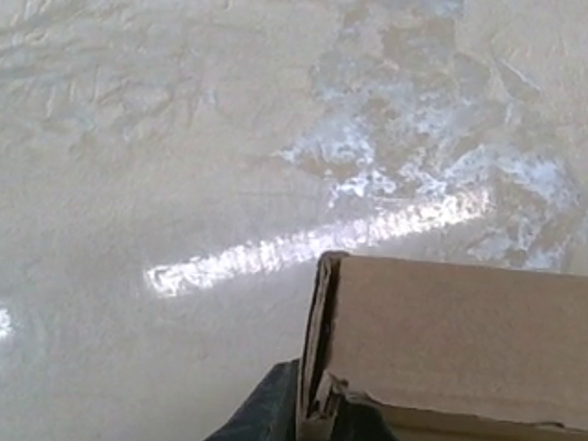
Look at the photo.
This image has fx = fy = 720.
Looking at point <366, 136> and point <427, 348>, the one further back is point <366, 136>.
Measured from the camera, point <17, 94> is 22.9 cm away.
Between point <384, 320> and point <462, 96>, the one more in the foreground is point <384, 320>.
The z-distance from the camera to point <98, 177> is 22.8 cm.
Point <41, 283> is at a depth of 21.9 cm.
